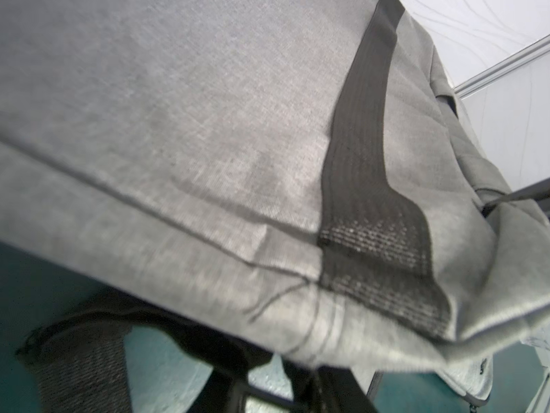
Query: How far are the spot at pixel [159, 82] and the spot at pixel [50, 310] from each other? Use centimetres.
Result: 12.3 centimetres
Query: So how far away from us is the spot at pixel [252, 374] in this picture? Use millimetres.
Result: 176 millimetres
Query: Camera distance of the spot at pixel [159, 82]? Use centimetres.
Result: 7.6 centimetres
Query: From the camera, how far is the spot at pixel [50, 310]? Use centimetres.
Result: 11.9 centimetres
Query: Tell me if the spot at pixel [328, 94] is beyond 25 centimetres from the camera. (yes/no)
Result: No
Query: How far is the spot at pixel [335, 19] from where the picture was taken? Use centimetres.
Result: 14.8 centimetres
